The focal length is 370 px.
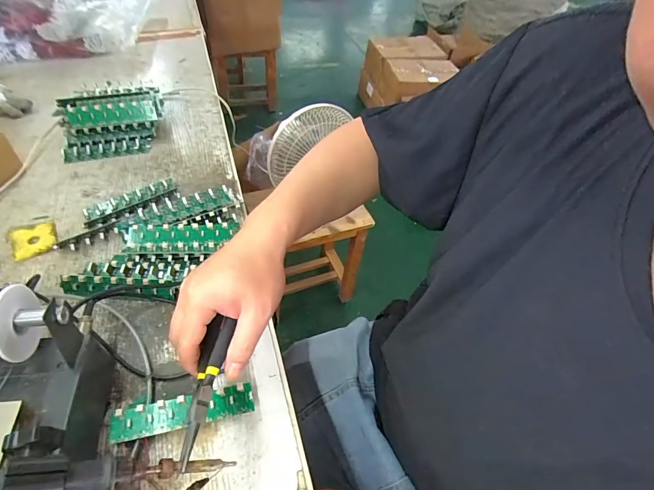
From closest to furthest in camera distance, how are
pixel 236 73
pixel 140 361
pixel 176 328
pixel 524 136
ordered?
pixel 524 136
pixel 176 328
pixel 140 361
pixel 236 73

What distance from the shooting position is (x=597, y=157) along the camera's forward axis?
23.6cm

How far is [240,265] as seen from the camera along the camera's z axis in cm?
29.7

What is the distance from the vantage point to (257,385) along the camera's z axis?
38.7cm

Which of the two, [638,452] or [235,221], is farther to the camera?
[235,221]

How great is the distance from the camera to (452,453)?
337 mm

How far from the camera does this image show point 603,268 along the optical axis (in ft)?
0.731

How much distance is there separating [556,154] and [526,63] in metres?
0.066

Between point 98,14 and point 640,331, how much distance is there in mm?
1024

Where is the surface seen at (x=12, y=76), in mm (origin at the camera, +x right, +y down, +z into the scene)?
(-649, -345, 737)

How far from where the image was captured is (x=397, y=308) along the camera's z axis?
0.578 meters

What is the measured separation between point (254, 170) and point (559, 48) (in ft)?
3.524

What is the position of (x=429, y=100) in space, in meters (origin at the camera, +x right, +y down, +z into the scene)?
(0.095, -0.135, 0.375)

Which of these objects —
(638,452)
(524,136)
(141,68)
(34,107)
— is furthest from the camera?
(141,68)

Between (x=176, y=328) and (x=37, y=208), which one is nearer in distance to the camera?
(x=176, y=328)

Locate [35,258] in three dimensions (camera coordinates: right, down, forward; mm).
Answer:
(-385, 19, 458)

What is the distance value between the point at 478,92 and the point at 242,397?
337 millimetres

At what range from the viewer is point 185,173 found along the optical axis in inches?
23.49

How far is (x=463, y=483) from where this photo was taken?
33.6 cm

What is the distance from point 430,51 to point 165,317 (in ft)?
5.975

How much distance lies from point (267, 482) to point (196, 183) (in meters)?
0.435

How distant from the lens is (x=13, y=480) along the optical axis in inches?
7.22

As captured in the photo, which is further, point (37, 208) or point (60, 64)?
point (60, 64)
